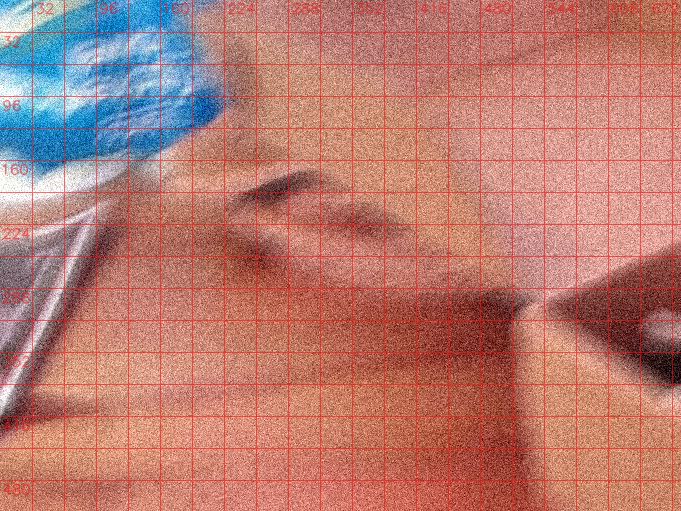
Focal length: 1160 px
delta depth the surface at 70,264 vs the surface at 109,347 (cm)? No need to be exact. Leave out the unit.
7
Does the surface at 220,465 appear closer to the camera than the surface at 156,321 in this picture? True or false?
True
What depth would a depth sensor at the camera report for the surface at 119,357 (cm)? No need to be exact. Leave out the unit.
45
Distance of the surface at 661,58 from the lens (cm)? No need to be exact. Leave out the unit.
49
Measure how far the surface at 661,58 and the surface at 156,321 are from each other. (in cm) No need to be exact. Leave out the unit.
23
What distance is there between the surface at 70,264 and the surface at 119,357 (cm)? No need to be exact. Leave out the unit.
9
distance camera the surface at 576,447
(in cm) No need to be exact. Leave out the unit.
30
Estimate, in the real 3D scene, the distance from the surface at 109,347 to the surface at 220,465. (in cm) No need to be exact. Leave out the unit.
10
